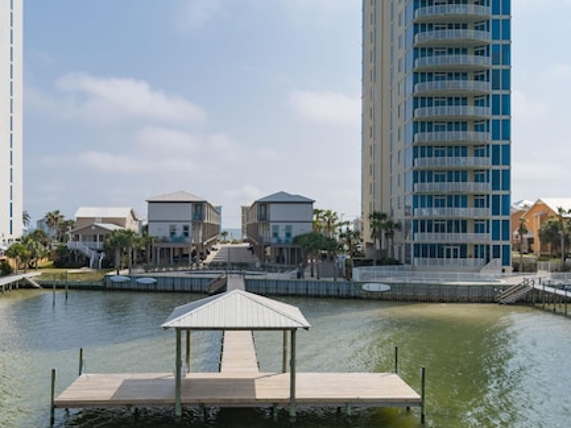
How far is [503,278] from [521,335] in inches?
881

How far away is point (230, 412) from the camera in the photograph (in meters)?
21.9

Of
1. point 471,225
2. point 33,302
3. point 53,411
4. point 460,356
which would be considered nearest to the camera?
point 53,411

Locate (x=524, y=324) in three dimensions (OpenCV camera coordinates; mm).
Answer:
(17688, 8243, 43837)

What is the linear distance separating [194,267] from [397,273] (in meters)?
27.2

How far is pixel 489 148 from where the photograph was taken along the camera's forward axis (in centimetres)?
6690

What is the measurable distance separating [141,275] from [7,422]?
146 feet

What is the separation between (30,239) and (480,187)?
5768 cm

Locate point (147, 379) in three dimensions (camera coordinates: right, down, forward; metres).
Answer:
(-5.61, 6.74, 23.14)

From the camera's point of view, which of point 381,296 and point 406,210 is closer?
point 381,296

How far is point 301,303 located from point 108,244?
3078 cm

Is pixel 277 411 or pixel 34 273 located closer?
pixel 277 411

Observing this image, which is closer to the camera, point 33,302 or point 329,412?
point 329,412

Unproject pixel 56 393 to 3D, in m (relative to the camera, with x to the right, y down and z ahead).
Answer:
(-9.60, 7.51, 23.70)

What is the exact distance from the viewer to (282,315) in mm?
21752

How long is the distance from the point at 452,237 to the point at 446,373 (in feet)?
125

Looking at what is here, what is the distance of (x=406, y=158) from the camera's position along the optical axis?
69.9 m

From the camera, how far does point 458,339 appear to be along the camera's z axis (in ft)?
124

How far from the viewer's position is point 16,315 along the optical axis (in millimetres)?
45597

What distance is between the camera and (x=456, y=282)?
57.0 meters

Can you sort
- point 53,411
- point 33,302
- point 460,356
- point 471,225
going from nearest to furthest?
point 53,411 → point 460,356 → point 33,302 → point 471,225

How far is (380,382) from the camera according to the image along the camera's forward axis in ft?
76.3

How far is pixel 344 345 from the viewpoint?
1364 inches
